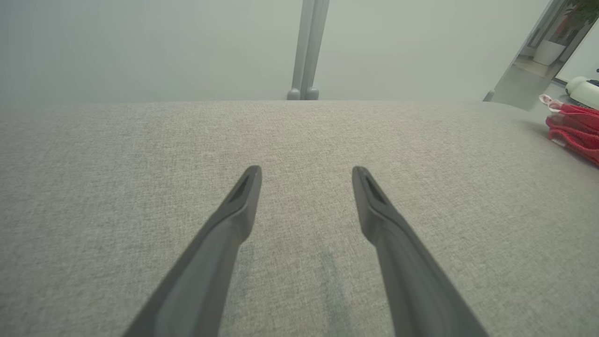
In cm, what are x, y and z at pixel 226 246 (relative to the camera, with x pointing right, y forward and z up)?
(-2.3, 7.3, -2.7)

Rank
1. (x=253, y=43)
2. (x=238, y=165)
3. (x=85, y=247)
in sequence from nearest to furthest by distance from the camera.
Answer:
(x=85, y=247)
(x=238, y=165)
(x=253, y=43)

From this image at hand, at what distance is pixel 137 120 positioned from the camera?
211 millimetres

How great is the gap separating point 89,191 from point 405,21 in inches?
30.27

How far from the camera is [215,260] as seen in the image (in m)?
0.067

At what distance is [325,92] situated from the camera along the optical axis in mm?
704

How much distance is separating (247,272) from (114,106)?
223 millimetres

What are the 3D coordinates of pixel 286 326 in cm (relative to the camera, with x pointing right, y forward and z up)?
(-0.6, 10.4, -7.6)

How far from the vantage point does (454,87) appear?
34.67 inches

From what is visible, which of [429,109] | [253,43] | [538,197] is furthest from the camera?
[253,43]

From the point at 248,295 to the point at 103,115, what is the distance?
0.216 meters

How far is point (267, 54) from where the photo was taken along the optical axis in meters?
0.558

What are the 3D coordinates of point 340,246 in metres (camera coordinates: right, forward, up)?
(0.025, 0.139, -0.052)

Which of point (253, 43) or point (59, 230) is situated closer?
point (59, 230)

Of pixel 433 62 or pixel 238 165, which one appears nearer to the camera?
pixel 238 165

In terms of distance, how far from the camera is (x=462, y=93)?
92.3 centimetres

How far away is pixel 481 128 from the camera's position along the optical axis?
1.049ft

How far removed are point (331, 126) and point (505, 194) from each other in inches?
6.99

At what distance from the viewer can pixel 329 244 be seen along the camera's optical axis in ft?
0.454

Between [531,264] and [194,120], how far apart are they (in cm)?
29.7

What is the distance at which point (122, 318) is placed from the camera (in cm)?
9.5
